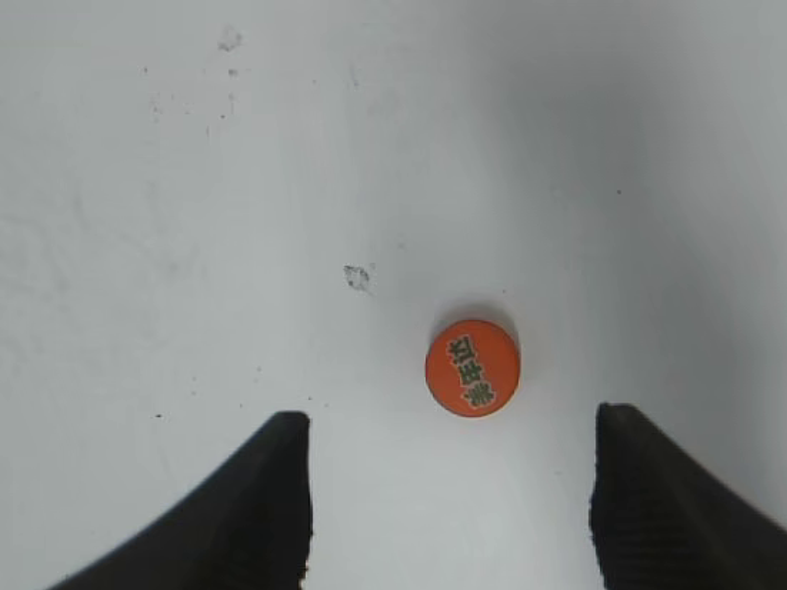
- how far till the fingertips are even with the cap at (472, 363)
(Unit: centimetres) Just the number.
= 7.6
